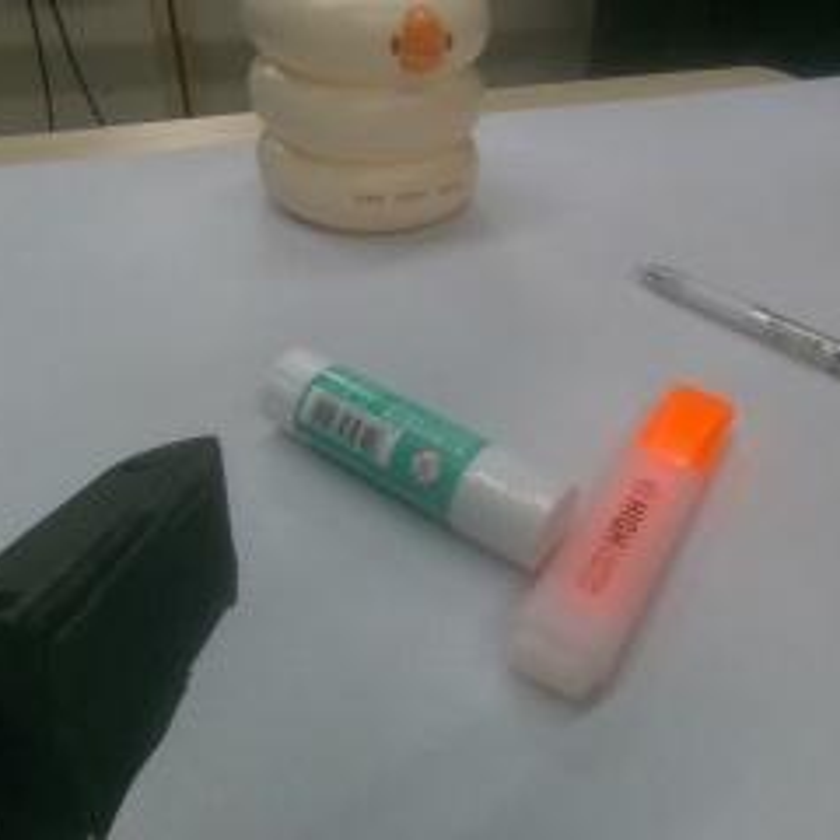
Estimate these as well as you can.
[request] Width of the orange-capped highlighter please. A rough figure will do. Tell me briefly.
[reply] Measured across, the orange-capped highlighter comes to 2 cm.
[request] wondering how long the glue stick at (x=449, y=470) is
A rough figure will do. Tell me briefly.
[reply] The real-world length of the glue stick at (x=449, y=470) comes to approximately 10 cm.
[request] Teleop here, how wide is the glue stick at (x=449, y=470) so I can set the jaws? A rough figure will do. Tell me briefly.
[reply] Side to side, the width of the glue stick at (x=449, y=470) is about 2 cm.
